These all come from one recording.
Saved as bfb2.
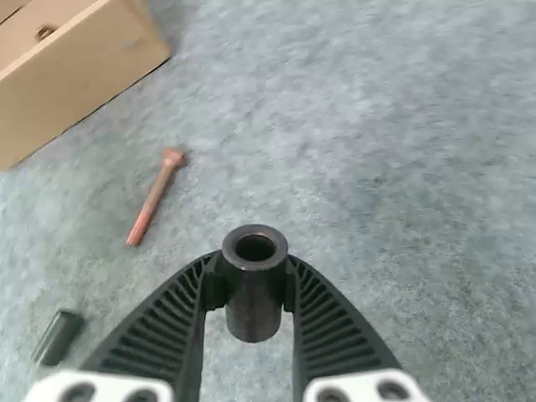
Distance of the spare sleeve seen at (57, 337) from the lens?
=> Roughly 0.246 meters from the viewpoint.
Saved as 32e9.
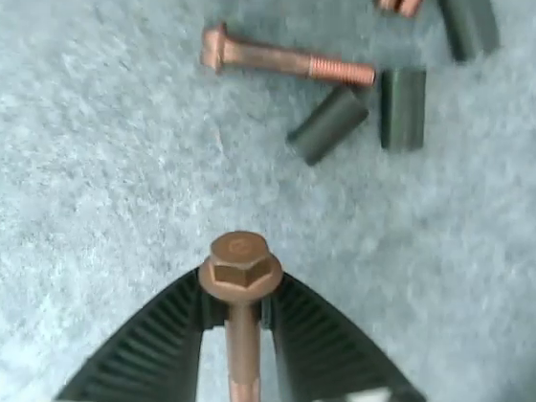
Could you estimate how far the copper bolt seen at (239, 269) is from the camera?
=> It's roughly 0.110 meters from the lens.
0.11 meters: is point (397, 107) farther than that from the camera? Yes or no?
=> yes
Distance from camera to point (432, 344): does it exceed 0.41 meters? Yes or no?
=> no
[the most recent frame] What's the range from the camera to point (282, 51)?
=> The depth is 0.179 meters.
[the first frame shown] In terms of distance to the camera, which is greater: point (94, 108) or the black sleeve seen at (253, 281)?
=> Point (94, 108) is the farther one.
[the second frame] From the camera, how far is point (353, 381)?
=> That's 0.084 meters.
